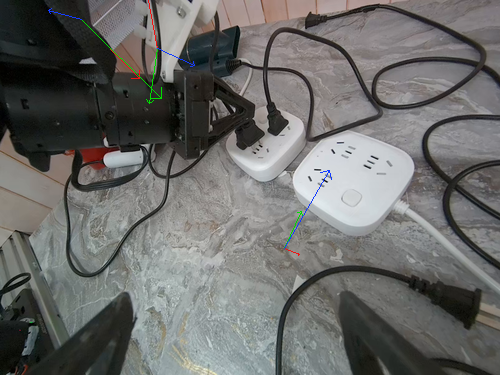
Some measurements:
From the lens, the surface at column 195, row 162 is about 36.3 cm away.
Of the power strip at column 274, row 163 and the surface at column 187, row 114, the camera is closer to the surface at column 187, row 114.
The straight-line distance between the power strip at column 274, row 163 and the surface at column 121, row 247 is 27.8 cm.
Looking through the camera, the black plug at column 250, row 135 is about 27.9 cm away.
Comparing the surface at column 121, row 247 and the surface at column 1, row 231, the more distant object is the surface at column 1, row 231.
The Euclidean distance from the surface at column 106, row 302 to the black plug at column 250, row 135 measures 30.4 cm.
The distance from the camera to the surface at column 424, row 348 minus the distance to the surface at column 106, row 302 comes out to -11.8 cm.
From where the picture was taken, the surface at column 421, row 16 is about 34.6 cm away.
